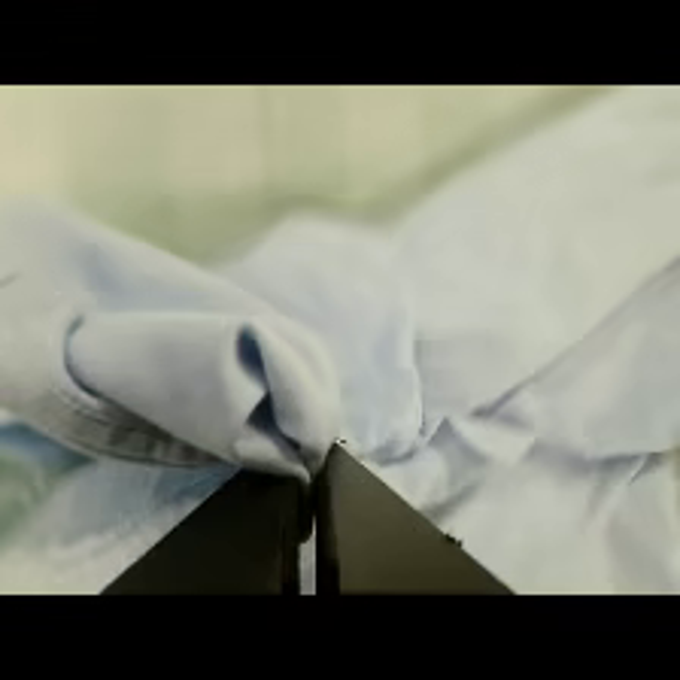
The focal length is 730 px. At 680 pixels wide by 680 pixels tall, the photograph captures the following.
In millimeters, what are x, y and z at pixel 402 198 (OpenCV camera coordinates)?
(38, -68, 322)

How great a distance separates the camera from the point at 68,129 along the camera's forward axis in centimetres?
25.2

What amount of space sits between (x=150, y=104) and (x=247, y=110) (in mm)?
38

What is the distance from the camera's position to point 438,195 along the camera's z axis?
0.328 meters

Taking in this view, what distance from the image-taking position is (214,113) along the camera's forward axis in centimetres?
27.6

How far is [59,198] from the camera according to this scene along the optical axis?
0.837 ft

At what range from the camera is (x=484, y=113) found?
0.336 meters

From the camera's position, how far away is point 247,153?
11.22 inches

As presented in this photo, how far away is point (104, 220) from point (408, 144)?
0.447ft

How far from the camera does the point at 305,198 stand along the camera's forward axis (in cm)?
30.0

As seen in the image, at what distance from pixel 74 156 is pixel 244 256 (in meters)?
0.072

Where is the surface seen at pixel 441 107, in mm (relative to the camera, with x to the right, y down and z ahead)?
(56, -109, 324)

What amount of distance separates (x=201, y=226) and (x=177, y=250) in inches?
0.53

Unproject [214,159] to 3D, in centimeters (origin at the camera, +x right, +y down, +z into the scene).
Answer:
(-3.9, -7.4, 27.9)

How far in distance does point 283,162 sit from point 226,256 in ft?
0.148

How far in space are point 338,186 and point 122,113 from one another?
0.092 meters

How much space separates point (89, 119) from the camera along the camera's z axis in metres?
0.255

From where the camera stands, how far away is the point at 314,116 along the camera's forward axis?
296mm
